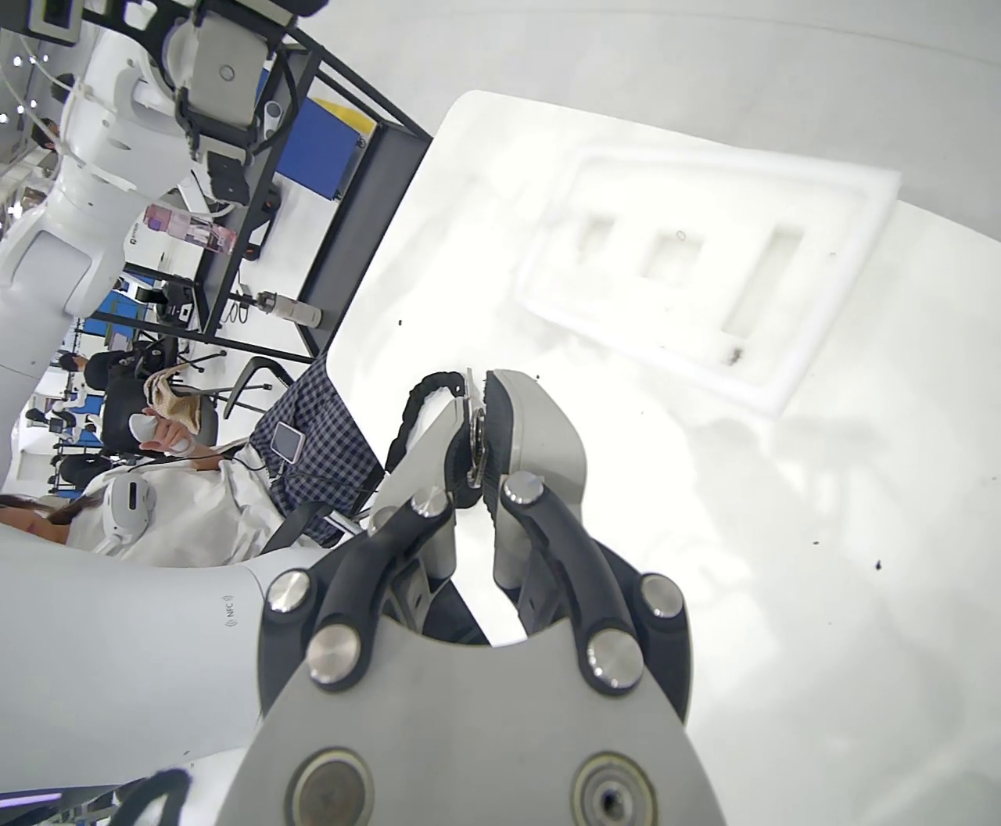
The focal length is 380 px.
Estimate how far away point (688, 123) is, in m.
1.000
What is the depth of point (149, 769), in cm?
31.5
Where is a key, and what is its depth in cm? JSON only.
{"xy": [472, 425], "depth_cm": 11.7}
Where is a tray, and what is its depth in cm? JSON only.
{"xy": [844, 259], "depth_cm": 26.7}
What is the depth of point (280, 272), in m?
2.535
